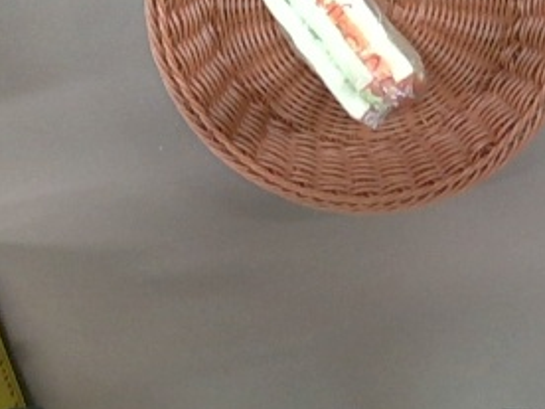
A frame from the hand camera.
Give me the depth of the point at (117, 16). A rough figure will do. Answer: 56 centimetres
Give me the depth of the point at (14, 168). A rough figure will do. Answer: 61 centimetres
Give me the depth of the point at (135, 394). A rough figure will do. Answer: 68 centimetres
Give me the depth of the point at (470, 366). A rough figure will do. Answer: 65 centimetres
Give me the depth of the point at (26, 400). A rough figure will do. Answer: 69 centimetres
